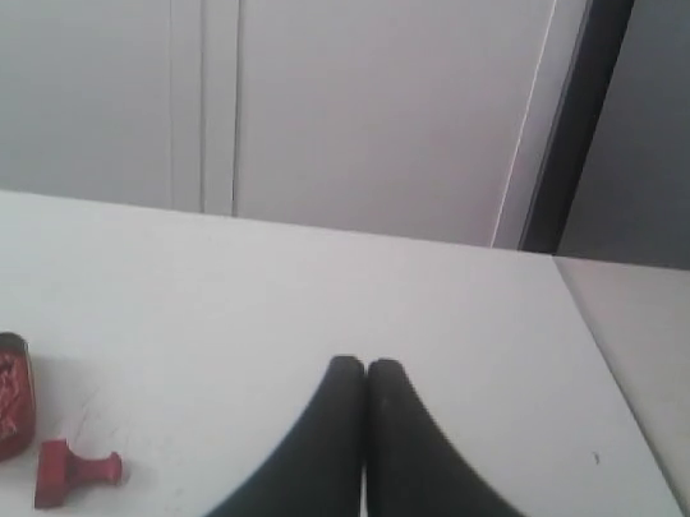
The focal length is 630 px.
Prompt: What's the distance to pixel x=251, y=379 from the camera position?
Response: 55 cm

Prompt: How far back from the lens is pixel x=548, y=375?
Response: 59 cm

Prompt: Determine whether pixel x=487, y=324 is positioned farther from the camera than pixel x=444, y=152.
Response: No

